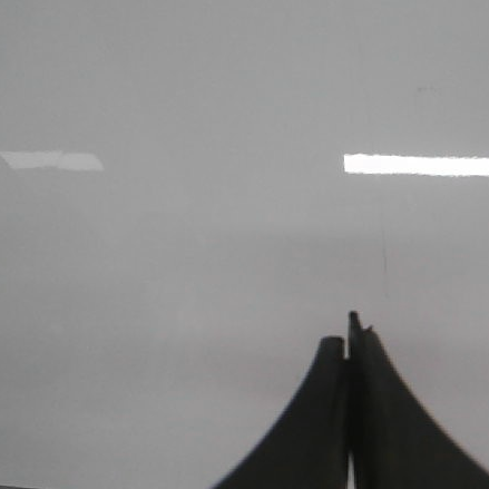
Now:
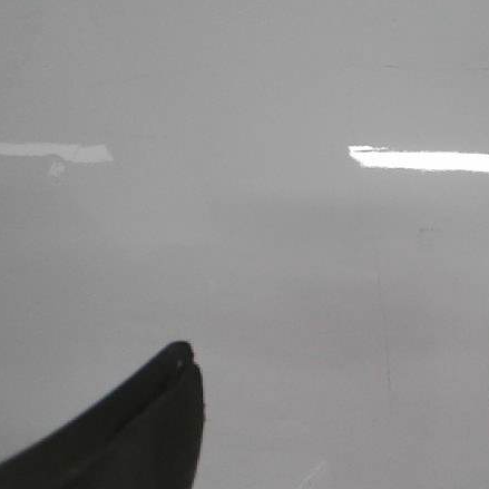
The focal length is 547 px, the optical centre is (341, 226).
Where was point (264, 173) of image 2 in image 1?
[244, 33]
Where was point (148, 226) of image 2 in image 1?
[116, 97]
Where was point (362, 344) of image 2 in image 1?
[353, 222]
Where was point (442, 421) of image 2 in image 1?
[443, 305]
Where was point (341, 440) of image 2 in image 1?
[331, 330]
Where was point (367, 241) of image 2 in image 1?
[358, 105]
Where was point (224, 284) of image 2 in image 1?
[200, 159]
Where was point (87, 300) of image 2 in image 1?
[48, 181]
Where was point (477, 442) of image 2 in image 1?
[482, 328]
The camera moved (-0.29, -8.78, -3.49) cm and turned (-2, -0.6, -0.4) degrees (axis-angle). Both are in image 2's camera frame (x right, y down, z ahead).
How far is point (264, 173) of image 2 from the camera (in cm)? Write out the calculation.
Match in image 1: (244, 33)
Lens distortion: small
Without the rotation = (244, 33) rotated by (2, 0.6, 0.4) degrees = (250, 11)
Parallax in y = 11 − 173 = -162 px
Pixels from centre = 11 − 226 = -215 px
Depth = (focal length × move down − pixels from centre × move ahead) / parallax = (547 × (-8.78) − (-215) × (-3.49)) / (-162) = (-4802.66 − 750.35) / (-162) = -5553.01 / (-162) = 34.3 cm
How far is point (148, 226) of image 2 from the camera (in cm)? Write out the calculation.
Match in image 1: (116, 97)
Lens distortion: small
Without the rotation = (116, 97) rotated by (2, 0.6, 0.4) degrees = (122, 76)
Parallax in y = 76 − 226 = -150 px
Pixels from centre = 76 − 226 = -150 px
Depth = (focal length × move down − pixels from centre × move ahead) / parallax = (547 × (-8.78) − (-150) × (-3.49)) / (-150) = (-4802.66 − 523.5) / (-150) = -5326.16 / (-150) = 35.5 cm
